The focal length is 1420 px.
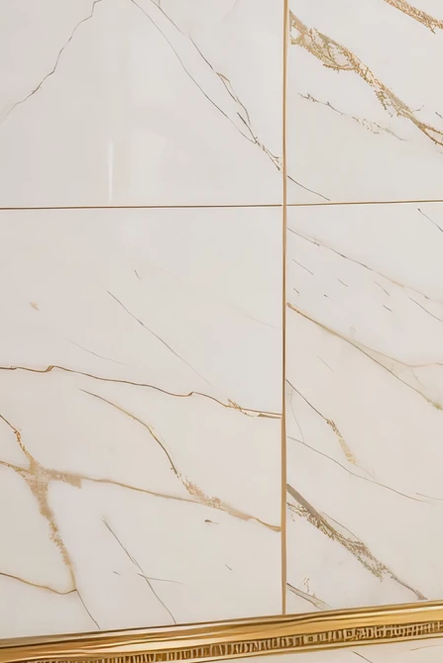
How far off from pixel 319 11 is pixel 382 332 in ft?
2.11

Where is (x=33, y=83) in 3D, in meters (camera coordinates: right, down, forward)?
(-0.34, -0.45, 2.55)

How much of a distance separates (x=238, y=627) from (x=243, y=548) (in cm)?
15

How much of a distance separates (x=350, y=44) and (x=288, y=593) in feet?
3.54

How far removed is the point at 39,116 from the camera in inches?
101

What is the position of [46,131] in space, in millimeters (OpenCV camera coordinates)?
(-318, -364, 2567)

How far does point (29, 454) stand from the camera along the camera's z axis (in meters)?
2.62

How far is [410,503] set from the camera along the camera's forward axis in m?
2.87

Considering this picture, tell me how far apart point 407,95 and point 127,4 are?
1.94 ft

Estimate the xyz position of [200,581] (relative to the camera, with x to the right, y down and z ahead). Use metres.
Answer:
(-0.04, 0.48, 2.75)

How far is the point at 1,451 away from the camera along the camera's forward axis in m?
2.61

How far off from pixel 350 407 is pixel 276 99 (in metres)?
0.62

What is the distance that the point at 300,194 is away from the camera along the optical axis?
273 centimetres

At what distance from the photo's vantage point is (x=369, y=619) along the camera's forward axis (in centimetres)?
285

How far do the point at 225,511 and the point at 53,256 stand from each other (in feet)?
1.95

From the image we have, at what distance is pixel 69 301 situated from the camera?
8.58ft

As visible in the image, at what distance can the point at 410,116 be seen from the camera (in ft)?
9.14

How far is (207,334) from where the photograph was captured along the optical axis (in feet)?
8.87
